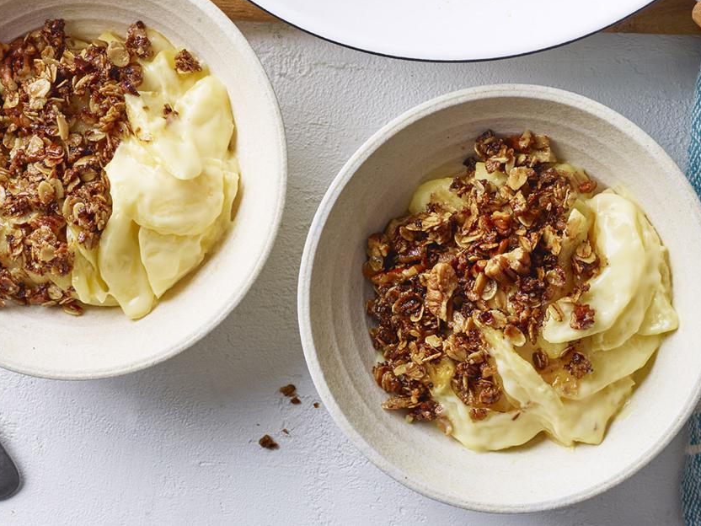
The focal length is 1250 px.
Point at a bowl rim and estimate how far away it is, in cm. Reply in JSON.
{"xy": [430, 112], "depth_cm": 45.0}
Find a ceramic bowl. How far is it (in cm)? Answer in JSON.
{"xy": [388, 195], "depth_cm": 47.6}
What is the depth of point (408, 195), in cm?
48.2
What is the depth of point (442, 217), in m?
0.462
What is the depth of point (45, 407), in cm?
50.4
